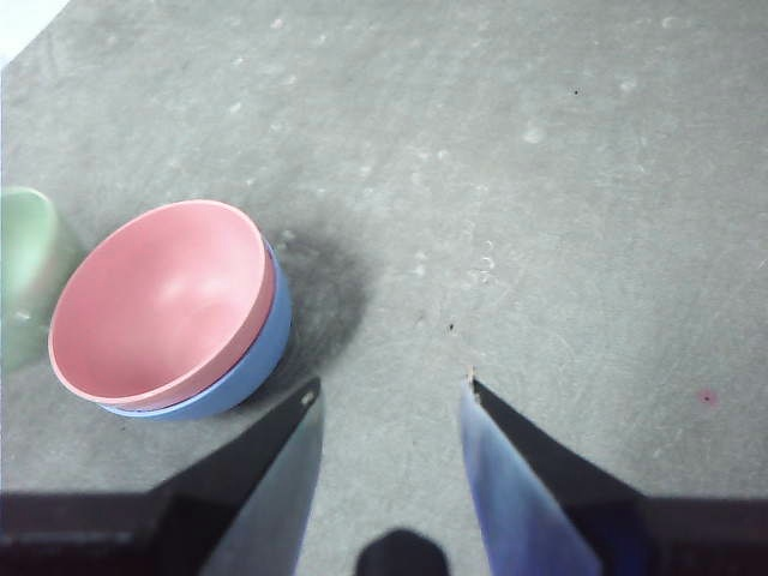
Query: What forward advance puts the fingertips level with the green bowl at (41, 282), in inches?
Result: Approx. 10.8 inches.
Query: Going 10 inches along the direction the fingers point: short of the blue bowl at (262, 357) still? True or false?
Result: False.
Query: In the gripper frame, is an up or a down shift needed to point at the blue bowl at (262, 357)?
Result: Down.
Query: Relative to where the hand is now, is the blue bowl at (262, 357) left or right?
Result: Left.
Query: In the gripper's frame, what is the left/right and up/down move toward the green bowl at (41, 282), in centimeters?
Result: 26.9 centimeters to the left, 7.6 centimeters down.
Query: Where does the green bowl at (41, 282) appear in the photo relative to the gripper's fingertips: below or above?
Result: Above.
